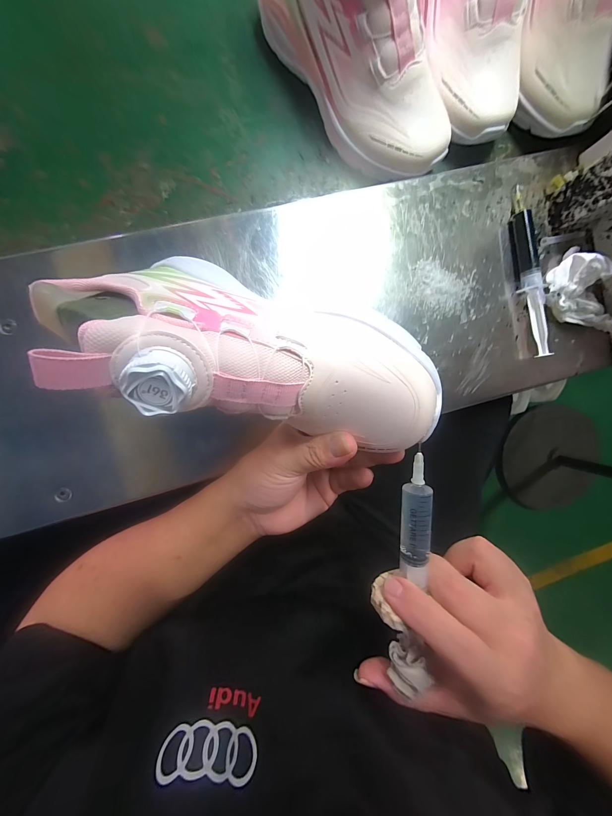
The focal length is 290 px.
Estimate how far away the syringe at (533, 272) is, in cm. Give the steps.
Opposite edges: (516, 187), (542, 357)
Actual size across the view ≈ 17.4 cm
Apparent size = √((542 - 516)² + (357 - 187)²) = 172 px
Distance from the camera = focal length · actual size / apparent size = 290 · 17.4 / 172 = 29.3 cm
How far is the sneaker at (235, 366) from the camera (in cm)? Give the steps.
Opposite edges: (33, 314), (440, 379)
Actual size across the view ≈ 23.6 cm
Apparent size = √((440 - 33)² + (379 - 314)²) = 412 px
Distance from the camera = focal length · actual size / apparent size = 290 · 23.6 / 412 = 16.6 cm
